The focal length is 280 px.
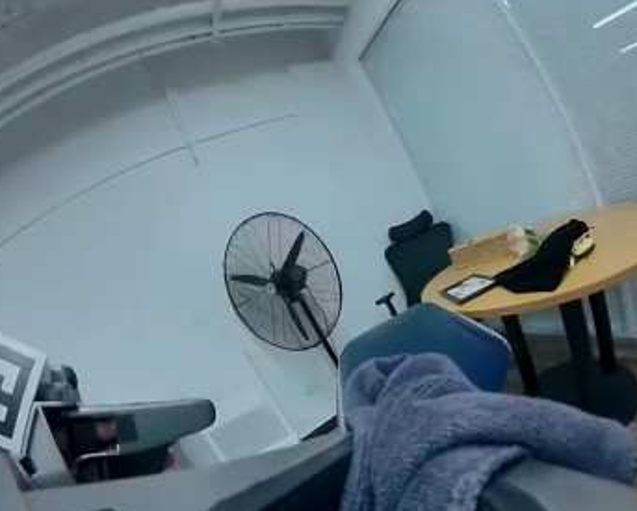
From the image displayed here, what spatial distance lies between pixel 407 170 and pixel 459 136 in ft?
1.70

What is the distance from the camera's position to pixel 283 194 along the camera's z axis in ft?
6.21

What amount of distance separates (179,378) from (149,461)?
1630mm

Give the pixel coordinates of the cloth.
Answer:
(433,465)

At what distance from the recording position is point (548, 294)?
18.49 inches

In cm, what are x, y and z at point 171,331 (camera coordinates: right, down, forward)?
(-87.5, 42.3, 159.0)

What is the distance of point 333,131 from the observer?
2052mm

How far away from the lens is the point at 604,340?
0.76m

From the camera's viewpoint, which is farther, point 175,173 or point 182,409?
point 175,173

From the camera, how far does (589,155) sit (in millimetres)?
844

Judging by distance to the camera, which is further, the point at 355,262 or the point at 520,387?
the point at 355,262

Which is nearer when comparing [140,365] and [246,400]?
[246,400]

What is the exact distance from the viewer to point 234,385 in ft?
3.64

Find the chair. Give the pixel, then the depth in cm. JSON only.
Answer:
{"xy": [444, 333], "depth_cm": 60.9}

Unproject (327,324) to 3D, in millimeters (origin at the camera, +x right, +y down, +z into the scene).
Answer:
(41, 353, 1422)

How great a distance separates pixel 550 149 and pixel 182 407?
5.132 ft

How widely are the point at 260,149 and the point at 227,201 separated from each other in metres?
0.43

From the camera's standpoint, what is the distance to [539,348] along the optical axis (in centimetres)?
125.1

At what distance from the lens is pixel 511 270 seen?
65.2cm
